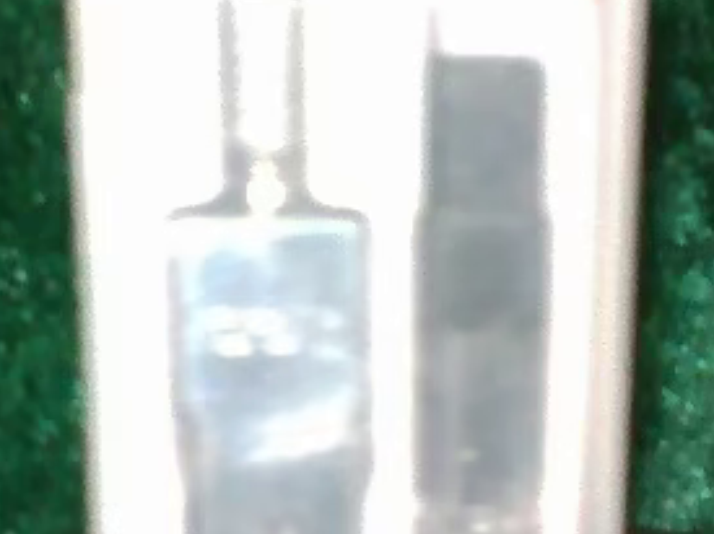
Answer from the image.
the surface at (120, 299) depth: 4.2 in
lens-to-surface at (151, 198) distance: 4.1 in
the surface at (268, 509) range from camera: 4.3 in
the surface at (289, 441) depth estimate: 4.3 in
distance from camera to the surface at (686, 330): 4.6 in
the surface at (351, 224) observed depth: 4.2 in
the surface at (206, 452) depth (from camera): 4.3 in
